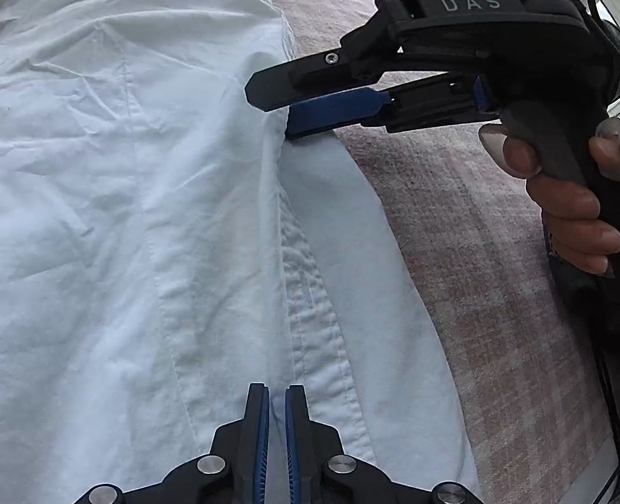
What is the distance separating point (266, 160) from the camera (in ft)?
0.46

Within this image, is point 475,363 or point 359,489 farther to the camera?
point 475,363

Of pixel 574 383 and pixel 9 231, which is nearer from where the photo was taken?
pixel 9 231

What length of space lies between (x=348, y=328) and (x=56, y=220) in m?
0.11

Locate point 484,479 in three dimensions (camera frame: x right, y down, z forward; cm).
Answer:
(8.8, 10.4, 12.8)

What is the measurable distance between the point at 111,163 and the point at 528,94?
0.17 m

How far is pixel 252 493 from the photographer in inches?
2.41

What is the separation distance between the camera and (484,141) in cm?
15.6

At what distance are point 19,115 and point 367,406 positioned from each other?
0.568ft

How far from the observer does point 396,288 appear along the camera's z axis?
142 millimetres

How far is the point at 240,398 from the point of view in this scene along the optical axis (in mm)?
100

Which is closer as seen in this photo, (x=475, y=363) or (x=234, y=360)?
(x=234, y=360)

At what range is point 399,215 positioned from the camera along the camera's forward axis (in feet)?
0.59

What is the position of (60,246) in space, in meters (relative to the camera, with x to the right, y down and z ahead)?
(-0.075, -0.004, 0.088)

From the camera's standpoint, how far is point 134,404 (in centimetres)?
8.3

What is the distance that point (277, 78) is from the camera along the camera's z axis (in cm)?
13.0

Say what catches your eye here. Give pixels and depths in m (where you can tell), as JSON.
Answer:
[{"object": "pink checked bed cover", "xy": [482, 258]}, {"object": "white button shirt", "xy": [83, 200], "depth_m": 0.099}]

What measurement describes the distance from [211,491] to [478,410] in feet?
0.44
